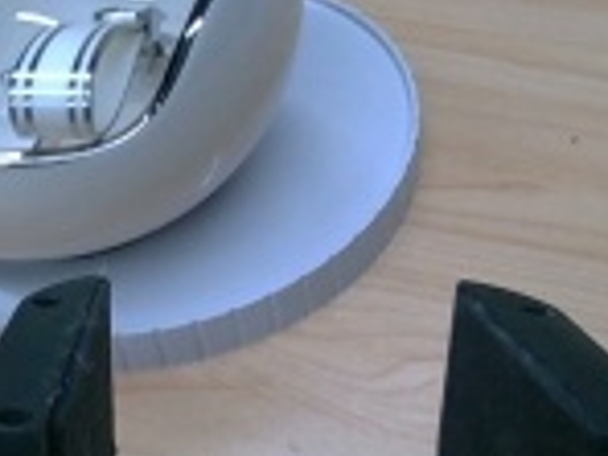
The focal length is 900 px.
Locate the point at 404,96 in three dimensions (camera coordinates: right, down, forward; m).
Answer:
(0.030, -0.039, 0.282)

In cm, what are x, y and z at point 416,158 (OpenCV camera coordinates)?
(3.2, -2.0, 26.8)

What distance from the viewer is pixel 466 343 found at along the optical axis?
9.9cm

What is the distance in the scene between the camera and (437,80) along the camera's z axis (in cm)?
30.7

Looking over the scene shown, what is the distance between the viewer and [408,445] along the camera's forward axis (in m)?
0.21

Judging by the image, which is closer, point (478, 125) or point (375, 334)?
point (375, 334)

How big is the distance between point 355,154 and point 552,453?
0.617 feet

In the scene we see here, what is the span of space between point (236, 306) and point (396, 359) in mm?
43

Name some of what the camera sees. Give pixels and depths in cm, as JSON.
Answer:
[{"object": "white stand", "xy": [322, 199], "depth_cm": 25.2}]

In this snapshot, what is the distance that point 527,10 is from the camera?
33.0 centimetres

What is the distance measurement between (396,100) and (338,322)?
0.255 feet

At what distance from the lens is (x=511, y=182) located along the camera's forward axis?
27.1 centimetres

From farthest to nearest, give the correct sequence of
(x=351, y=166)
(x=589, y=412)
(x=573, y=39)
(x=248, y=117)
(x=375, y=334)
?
1. (x=573, y=39)
2. (x=351, y=166)
3. (x=375, y=334)
4. (x=248, y=117)
5. (x=589, y=412)

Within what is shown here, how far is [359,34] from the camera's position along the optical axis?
30.6 centimetres

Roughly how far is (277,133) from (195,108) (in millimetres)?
79

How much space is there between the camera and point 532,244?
0.834ft

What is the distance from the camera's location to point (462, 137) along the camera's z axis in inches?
11.29

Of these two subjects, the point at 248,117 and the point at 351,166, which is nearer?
the point at 248,117
